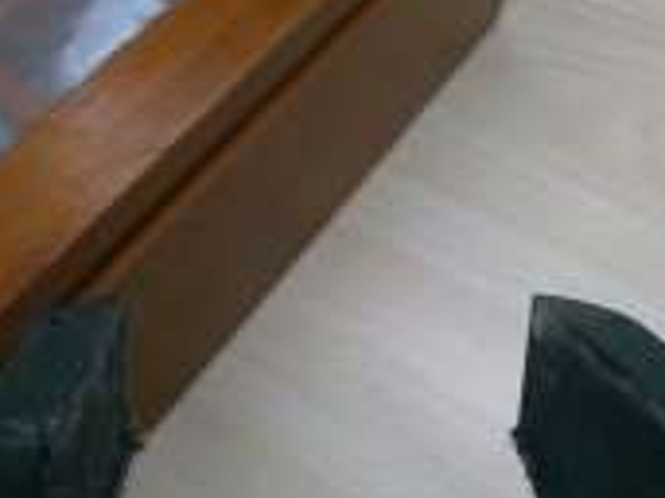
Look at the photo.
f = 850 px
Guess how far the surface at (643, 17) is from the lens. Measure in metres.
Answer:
About 0.249 m
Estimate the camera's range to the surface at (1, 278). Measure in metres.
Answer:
About 0.115 m
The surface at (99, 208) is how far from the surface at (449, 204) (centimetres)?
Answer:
About 10.6 cm
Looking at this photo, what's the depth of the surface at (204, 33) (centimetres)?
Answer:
About 14.7 cm
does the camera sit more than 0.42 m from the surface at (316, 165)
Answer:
No
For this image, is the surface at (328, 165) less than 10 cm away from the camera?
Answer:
No
